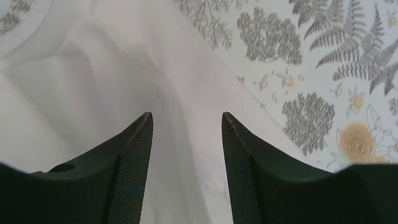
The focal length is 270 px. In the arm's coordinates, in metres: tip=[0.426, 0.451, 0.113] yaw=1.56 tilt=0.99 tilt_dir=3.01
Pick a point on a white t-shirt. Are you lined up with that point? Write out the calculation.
White t-shirt: at (107, 53)
Spot straight below the gripper: (168, 116)
Gap right in the image ≈ -0.054 m
Gap up in the image ≈ 0.053 m
Image right, in the arm's axes = (cos(yaw), sin(yaw)) = (cos(1.56), sin(1.56)) = (0.011, 1.000)
Image up, in the arm's axes = (-sin(yaw), cos(yaw)) = (-1.000, 0.011)
Move = gap right × image right + gap up × image up = -0.054 × (0.011, 1.000) + 0.053 × (-1.000, 0.011) = (-0.054, -0.053) m
New position = tip + move = (0.426, 0.451) + (-0.054, -0.053) = (0.372, 0.398) m
Distance to move = √((-0.054)² + (-0.053)²) = 0.076 m
Lined up (within 0.02 m)? 0.076 ≥ 0.02, so no
